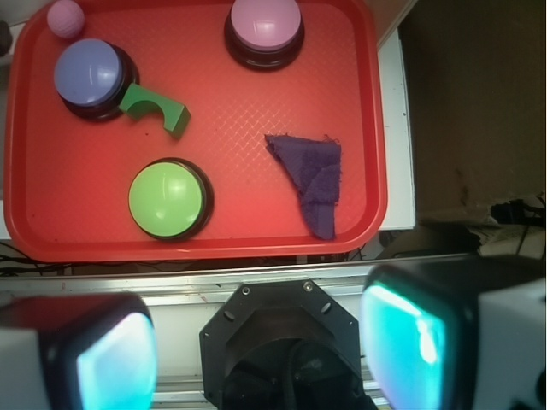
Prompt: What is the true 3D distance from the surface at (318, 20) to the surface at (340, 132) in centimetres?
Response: 13.3 cm

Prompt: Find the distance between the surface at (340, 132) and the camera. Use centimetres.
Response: 30.2 cm

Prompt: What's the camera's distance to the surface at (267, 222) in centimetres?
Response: 29.5 cm

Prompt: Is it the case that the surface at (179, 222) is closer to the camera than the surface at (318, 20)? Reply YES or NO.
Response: YES

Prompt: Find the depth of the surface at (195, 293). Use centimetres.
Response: 28.4 cm

